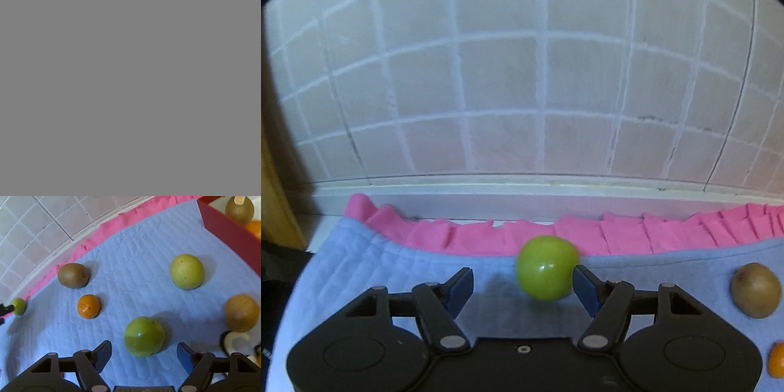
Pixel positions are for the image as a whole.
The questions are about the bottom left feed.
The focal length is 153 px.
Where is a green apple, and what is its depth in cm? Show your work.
Location: (144, 335)
Edge pixels: (132, 354), (155, 319)
Size in pixels = sqrt((155 - 132)^2 + (354 - 319)^2) = 42 px
Actual size ≈ 4.7 cm
Distance from the camera = focal length * actual size / size in pixels = 153 * 4.7 / 42 = 17.1 cm
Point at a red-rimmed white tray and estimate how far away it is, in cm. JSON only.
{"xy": [246, 238], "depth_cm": 14.8}
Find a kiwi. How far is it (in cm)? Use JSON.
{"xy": [239, 210], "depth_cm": 17.6}
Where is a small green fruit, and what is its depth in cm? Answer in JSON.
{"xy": [20, 306], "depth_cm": 31.3}
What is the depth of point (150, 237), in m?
0.276
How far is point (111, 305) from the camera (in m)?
0.240
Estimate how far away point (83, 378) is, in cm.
6.1
